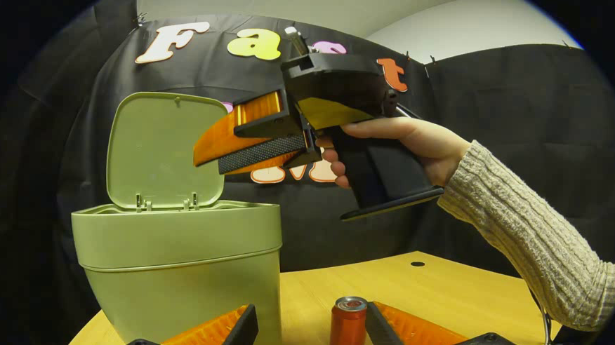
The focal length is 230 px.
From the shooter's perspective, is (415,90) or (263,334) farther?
(415,90)

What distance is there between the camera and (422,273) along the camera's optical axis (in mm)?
608

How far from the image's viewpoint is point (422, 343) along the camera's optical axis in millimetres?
62

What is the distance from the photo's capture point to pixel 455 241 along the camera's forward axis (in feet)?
2.762

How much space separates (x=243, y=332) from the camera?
0.301 ft

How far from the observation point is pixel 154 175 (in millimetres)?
267

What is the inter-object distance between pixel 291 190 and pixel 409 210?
1.783ft

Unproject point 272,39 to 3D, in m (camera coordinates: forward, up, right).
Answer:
(0.819, 0.685, -0.155)

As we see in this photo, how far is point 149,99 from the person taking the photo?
0.828ft

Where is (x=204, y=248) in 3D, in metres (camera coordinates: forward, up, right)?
(0.153, -0.066, -0.083)

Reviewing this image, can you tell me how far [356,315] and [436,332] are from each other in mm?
258

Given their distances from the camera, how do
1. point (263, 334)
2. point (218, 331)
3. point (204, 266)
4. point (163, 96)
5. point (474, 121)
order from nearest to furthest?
point (218, 331), point (204, 266), point (263, 334), point (163, 96), point (474, 121)

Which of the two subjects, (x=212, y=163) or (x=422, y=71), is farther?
(x=422, y=71)

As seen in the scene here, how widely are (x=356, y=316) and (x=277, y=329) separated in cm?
14.4

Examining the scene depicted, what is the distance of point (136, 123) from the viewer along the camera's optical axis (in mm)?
244

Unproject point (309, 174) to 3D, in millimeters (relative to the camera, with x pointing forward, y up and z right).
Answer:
(762, -9, 6)

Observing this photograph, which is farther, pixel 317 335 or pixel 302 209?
pixel 302 209

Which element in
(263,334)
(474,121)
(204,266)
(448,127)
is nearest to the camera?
(204,266)

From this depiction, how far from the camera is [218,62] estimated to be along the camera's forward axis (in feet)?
2.308

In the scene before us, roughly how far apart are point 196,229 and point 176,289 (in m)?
0.063

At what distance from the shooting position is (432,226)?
93.5 centimetres

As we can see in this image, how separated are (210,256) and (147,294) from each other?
7.0 centimetres

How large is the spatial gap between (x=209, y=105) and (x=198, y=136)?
6.1 cm
